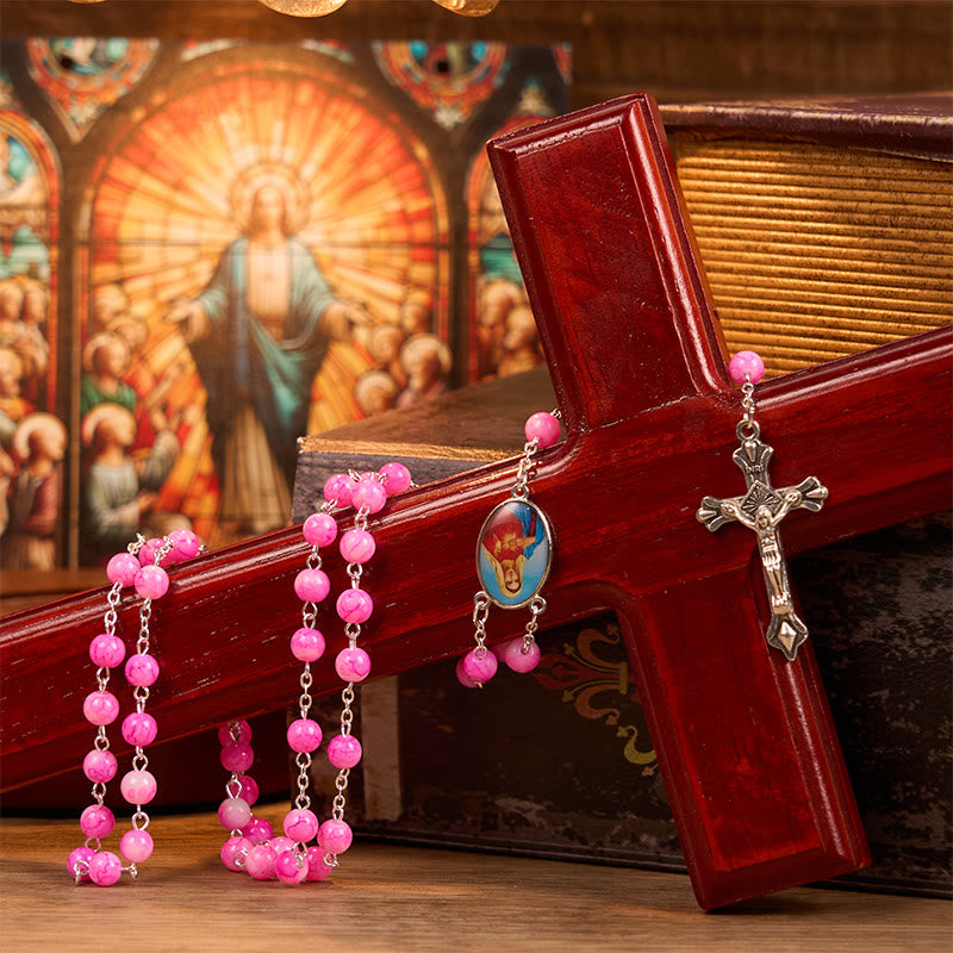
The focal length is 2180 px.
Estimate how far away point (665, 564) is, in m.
0.492
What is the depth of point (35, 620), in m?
0.533
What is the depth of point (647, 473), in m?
0.493
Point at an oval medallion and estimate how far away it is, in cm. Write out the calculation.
Pixel: (514, 553)
Endpoints: (508, 608), (521, 499)
Size in pixels = √((521 - 508)² + (608 - 499)²) = 110 px
True size ≈ 2.5 cm
Distance = focal length · true size / size in pixels = 2180 · 2.5 / 110 = 49.5 cm
